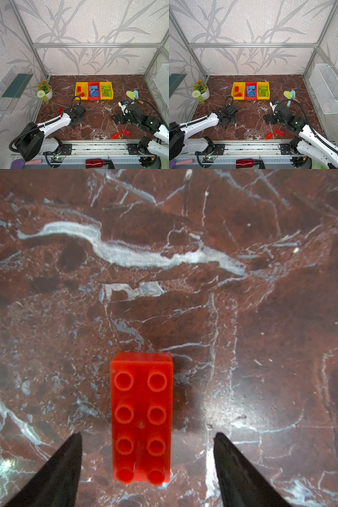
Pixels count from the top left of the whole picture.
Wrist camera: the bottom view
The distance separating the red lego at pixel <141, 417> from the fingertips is 1.3 cm.
